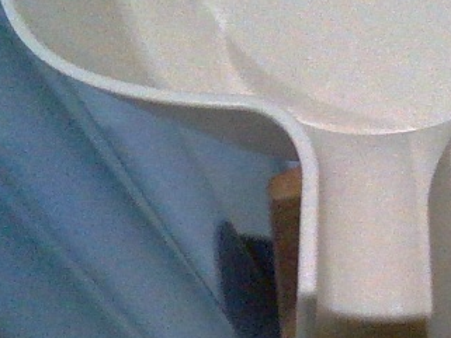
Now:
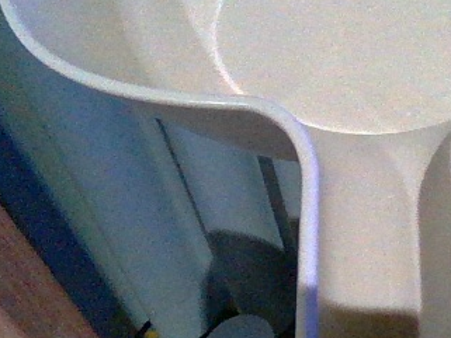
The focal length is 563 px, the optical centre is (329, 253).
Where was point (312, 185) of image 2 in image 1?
moved
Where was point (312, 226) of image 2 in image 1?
moved
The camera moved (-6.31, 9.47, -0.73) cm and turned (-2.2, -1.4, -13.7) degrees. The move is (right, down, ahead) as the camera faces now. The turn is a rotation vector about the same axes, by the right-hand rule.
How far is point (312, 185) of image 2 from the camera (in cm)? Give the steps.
Match in image 1: it moved, so can't triangulate
Estimated depth ≈ 8.9 cm
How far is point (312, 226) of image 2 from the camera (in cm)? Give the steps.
Match in image 1: it moved, so can't triangulate
Estimated depth ≈ 8.7 cm
